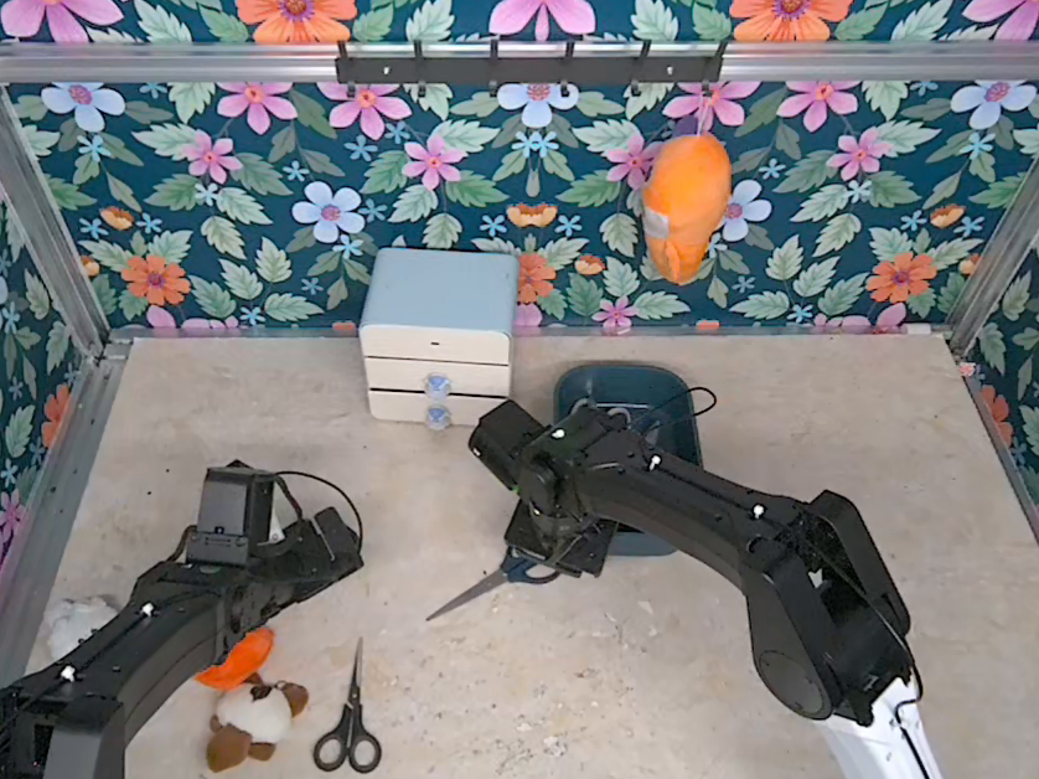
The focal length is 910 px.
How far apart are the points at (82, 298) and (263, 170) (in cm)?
32.4
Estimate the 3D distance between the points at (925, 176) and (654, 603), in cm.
60.8
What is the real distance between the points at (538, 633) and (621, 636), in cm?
8.7
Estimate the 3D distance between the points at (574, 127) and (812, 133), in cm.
27.4
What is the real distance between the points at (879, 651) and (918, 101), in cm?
68.8
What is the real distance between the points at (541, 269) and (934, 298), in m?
0.54
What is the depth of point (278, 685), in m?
0.92
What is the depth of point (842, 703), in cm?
58.7
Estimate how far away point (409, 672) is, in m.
0.93
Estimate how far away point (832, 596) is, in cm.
61.8
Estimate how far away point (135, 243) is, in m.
1.16
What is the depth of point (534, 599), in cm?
98.2
